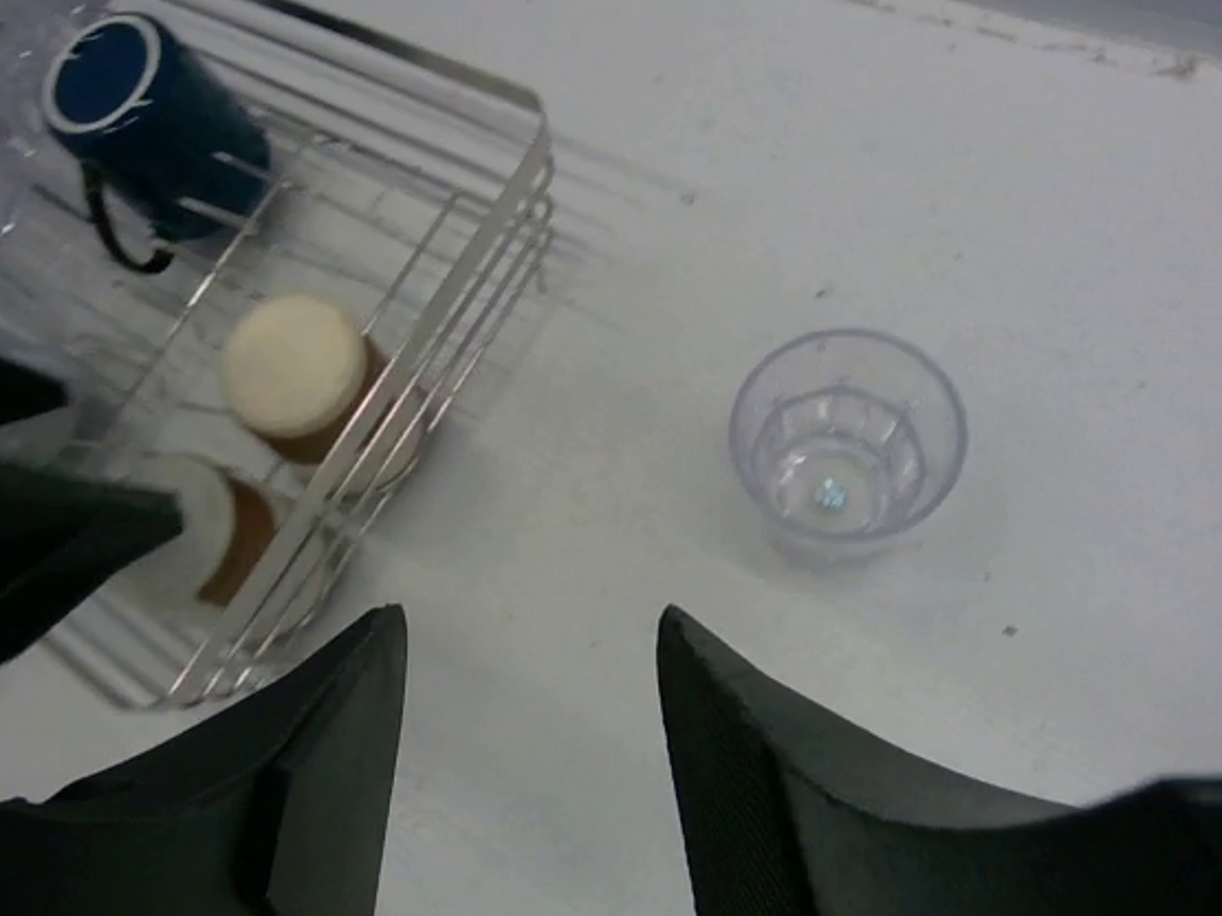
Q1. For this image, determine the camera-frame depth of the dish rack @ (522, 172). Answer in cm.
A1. Roughly 35.5 centimeters from the viewpoint.

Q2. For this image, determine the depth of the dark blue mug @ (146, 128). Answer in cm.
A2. Roughly 42.2 centimeters from the viewpoint.

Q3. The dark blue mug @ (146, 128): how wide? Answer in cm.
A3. Close to 8.4 centimeters.

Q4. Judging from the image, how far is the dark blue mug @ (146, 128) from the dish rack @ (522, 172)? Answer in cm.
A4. roughly 20.4 centimeters

